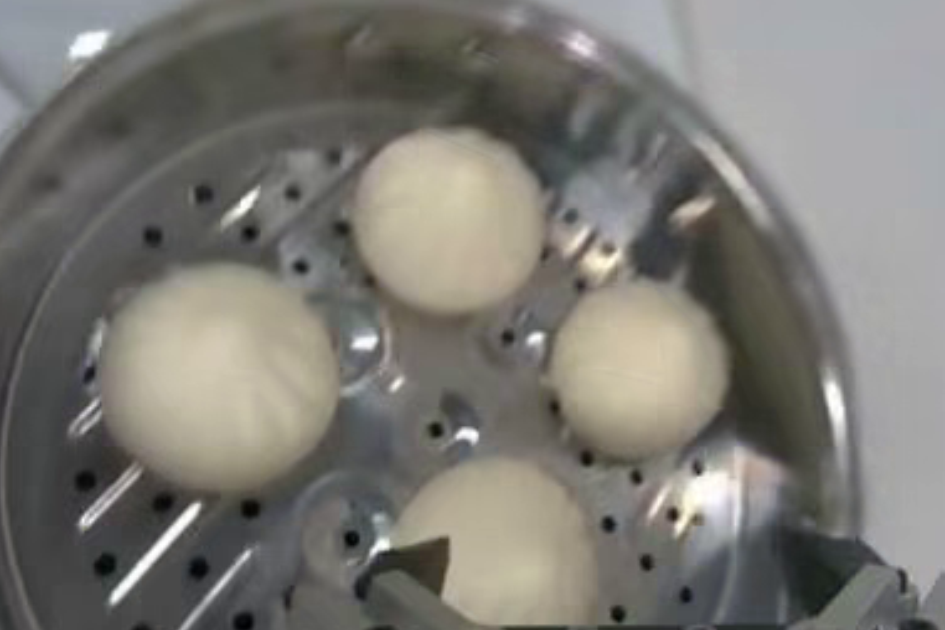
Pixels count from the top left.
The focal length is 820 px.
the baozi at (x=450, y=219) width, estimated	7 centimeters.
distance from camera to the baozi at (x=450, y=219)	31 centimeters.
